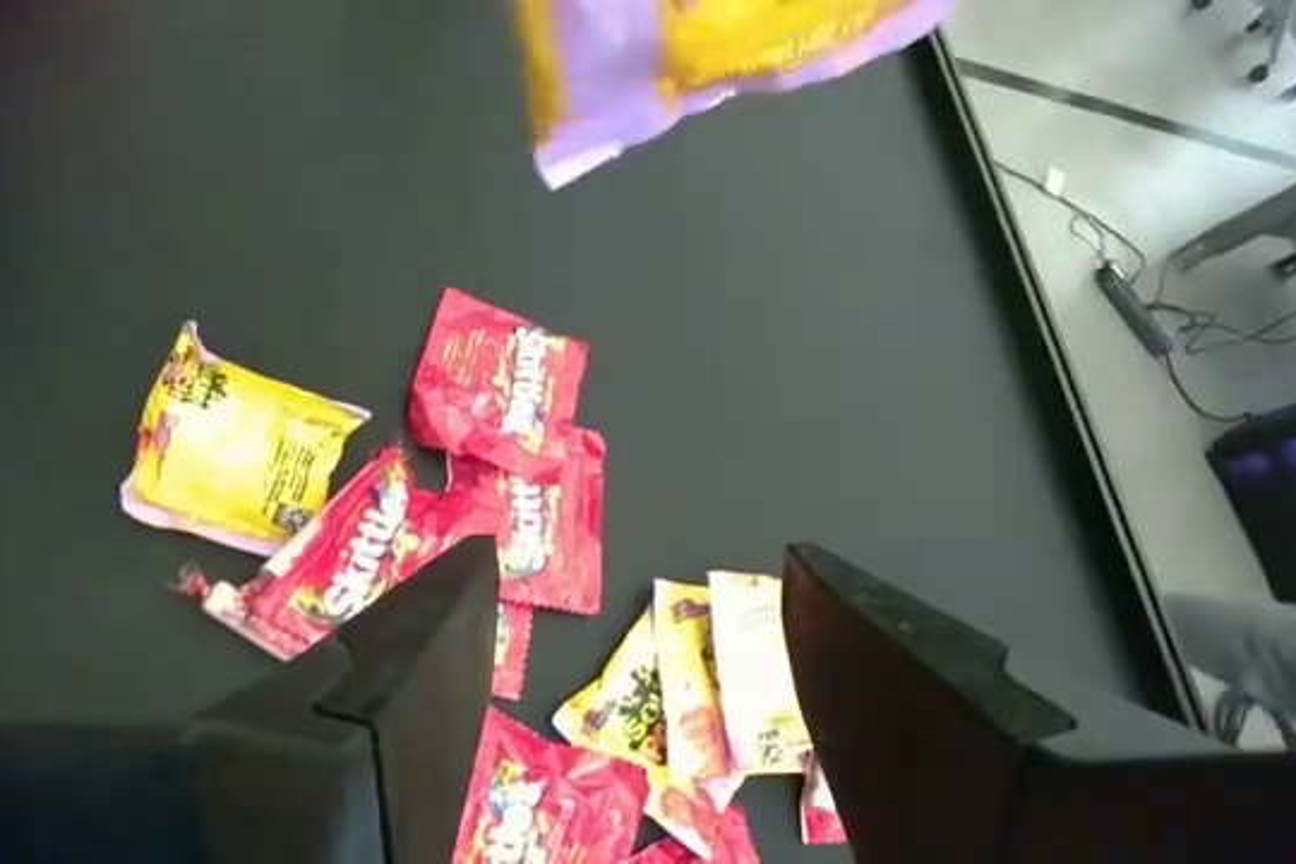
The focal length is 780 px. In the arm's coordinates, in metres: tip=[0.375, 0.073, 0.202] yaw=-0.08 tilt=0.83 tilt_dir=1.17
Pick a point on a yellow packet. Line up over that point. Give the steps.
Yellow packet: pixel (243, 435)
Going straight down, the gripper lands at: (424, 698)
Offset right in the image ≈ -0.077 m
Offset up in the image ≈ 0.087 m
Image right, in the arm's axes = (cos(yaw), sin(yaw)) = (cos(-0.08), sin(-0.08)) = (0.997, -0.080)
Image up, in the arm's axes = (-sin(yaw), cos(yaw)) = (0.080, 0.997)
Move = offset right * image right + offset up * image up = -0.077 * (0.997, -0.080) + 0.087 * (0.080, 0.997) = (-0.070, 0.093) m
Goal = tip + move = (0.375, 0.073) + (-0.070, 0.093) = (0.305, 0.166) m
Length of the move = sqrt((-0.070)^2 + 0.093^2) = 0.116 m
Lined up already (within 0.02 m)? 0.116 >= 0.02, so no
